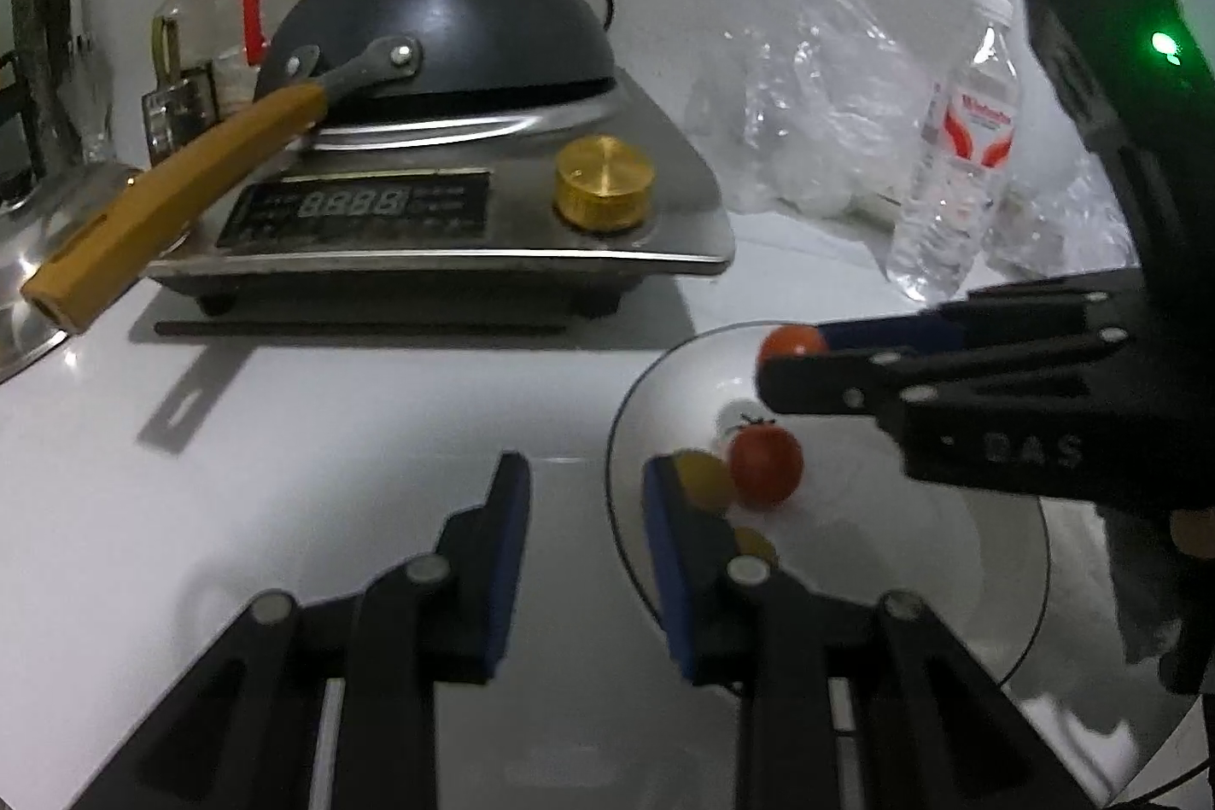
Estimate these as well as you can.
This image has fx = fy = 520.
<question>For someone opposite the camera, to bring the small yellow fruit at (x=705, y=477) closer to the induction cooker, should I say move it to your right or left?
1. right 2. left</question>
<answer>1</answer>
<question>Does the induction cooker sit sideways between the small yellow fruit at (x=705, y=477) and the image's left edge?
1. yes 2. no</question>
<answer>1</answer>
<question>Which direction, right or left, would a camera pan that heads toward the plate at (x=884, y=558)?
1. left 2. right</question>
<answer>2</answer>
<question>With col = 1 - int(2 * x / width), which index would the plate at (x=884, y=558) get, column 0 or column 1?
1. column 1 2. column 0</question>
<answer>2</answer>
